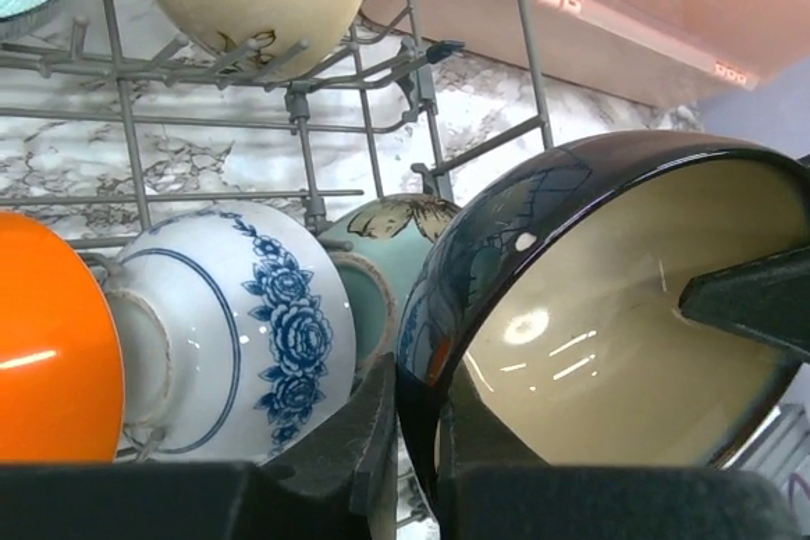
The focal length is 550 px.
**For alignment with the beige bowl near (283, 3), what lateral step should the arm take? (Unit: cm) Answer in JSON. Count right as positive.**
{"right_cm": -6.5}

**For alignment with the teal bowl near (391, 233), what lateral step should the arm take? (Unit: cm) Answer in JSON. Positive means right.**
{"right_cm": -1.9}

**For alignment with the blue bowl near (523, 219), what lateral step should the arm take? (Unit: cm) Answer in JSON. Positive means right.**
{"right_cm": 2.2}

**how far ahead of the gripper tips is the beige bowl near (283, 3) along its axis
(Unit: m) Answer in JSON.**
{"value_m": 0.165}

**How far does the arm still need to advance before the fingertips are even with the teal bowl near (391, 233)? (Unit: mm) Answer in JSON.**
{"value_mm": 96}

